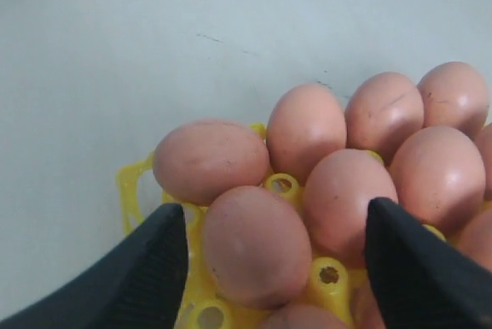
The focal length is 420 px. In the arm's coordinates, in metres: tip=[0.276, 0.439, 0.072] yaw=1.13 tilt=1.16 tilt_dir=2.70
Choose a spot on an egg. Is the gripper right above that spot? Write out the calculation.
Egg: at (254, 246)
Spot straight below the gripper: (268, 298)
Offset right in the picture ≈ -0.005 m
Offset up in the picture ≈ 0.016 m
Picture right, in the arm's axes = (cos(yaw), sin(yaw)) = (cos(1.13), sin(1.13)) = (0.427, 0.904)
Picture up, in the arm's axes = (-sin(yaw), cos(yaw)) = (-0.904, 0.427)
Move = offset right × picture right + offset up × picture up = -0.005 × (0.427, 0.904) + 0.016 × (-0.904, 0.427) = (-0.017, 0.002) m
New position = tip + move = (0.276, 0.439) + (-0.017, 0.002) = (0.259, 0.441) m
Length of the move = √((-0.017)² + 0.002²) = 0.017 m
Lined up (within 0.02 m)? 0.017 < 0.02, so yes
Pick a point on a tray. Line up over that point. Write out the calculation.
Tray: at (136, 182)
Spot straight below the gripper: (268, 298)
Offset right in the picture ≈ -0.067 m
Offset up in the picture ≈ 0.070 m
Picture right, in the arm's axes = (cos(yaw), sin(yaw)) = (cos(1.13), sin(1.13)) = (0.427, 0.904)
Picture up, in the arm's axes = (-sin(yaw), cos(yaw)) = (-0.904, 0.427)
Move = offset right × picture right + offset up × picture up = -0.067 × (0.427, 0.904) + 0.070 × (-0.904, 0.427) = (-0.092, -0.031) m
New position = tip + move = (0.276, 0.439) + (-0.092, -0.031) = (0.184, 0.408) m
Length of the move = √((-0.092)² + (-0.031)²) = 0.097 m
Lined up before moving (within 0.02 m)? 0.097 ≥ 0.02, so no
